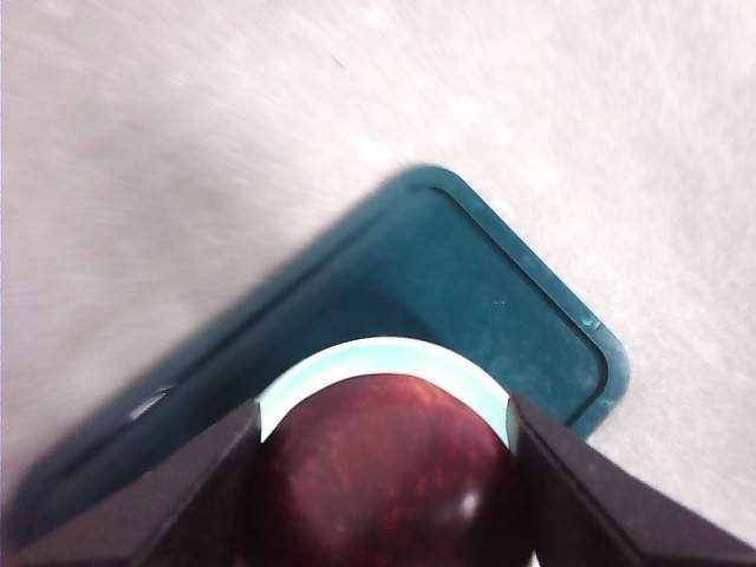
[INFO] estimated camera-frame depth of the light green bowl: 0.238 metres
